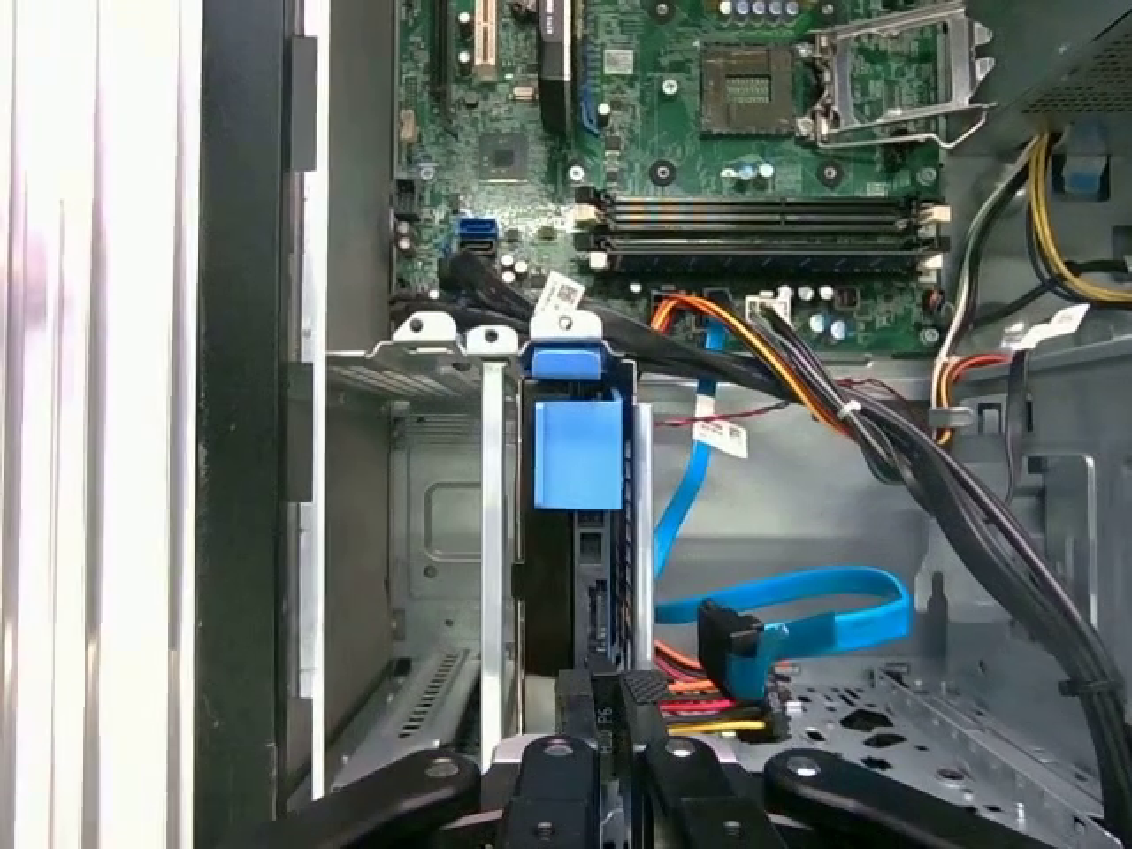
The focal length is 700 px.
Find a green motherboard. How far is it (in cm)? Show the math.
Position in the image: (665, 137)
Edges: (399, 173), (940, 178)
Size in pixels = √((940 − 399)² + (178 − 173)²) = 541 px
Physical size ≈ 24.1 cm
Depth = focal length × physical size ÷ size in pixels = 700 × 24.1 ÷ 541 = 31.2 cm
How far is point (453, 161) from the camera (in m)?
0.314
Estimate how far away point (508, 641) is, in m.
0.176
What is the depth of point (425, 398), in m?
0.315
